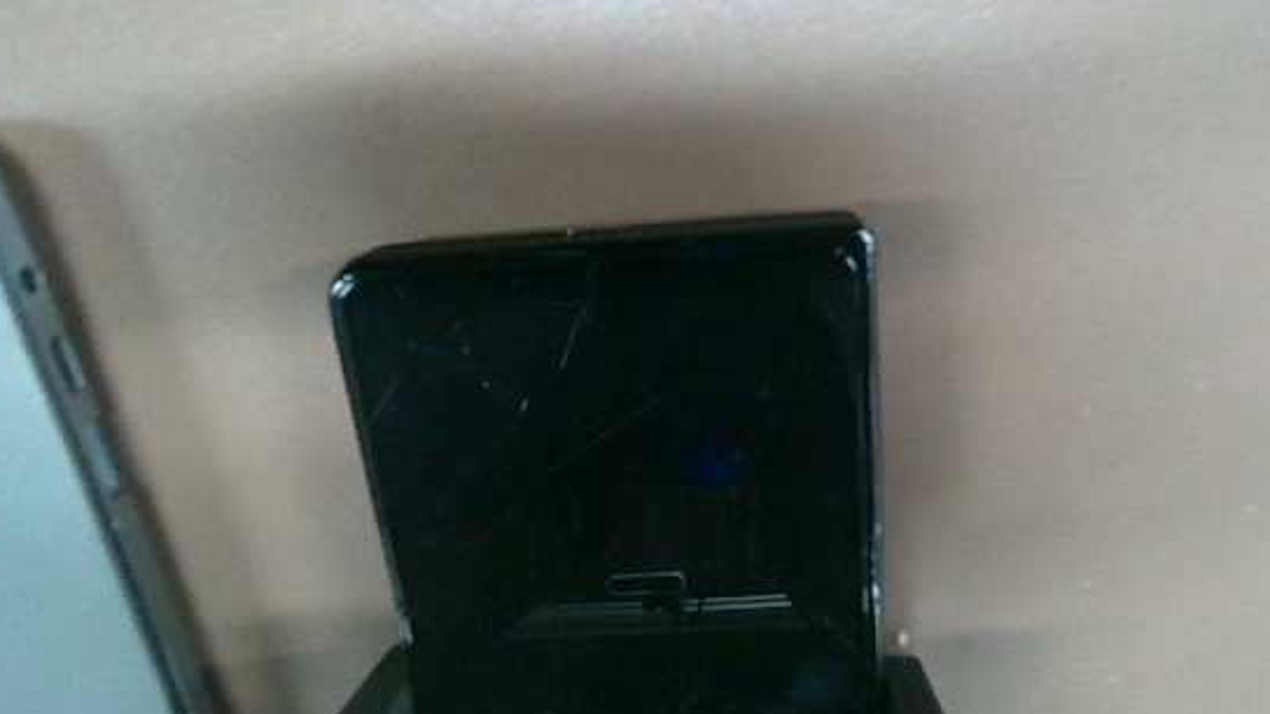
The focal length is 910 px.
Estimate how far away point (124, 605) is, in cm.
13.5
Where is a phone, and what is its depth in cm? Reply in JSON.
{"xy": [615, 423], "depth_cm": 12.0}
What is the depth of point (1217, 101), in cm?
12.1
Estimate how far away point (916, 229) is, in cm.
12.6
